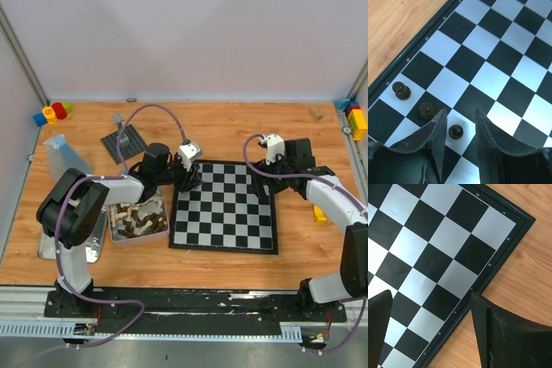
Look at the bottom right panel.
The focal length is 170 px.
What distance is the board near (521, 222) from the robot's fingertips? (Unit: centimetres) A rough figure will do. Reply in plain English. About 13 cm straight-line.
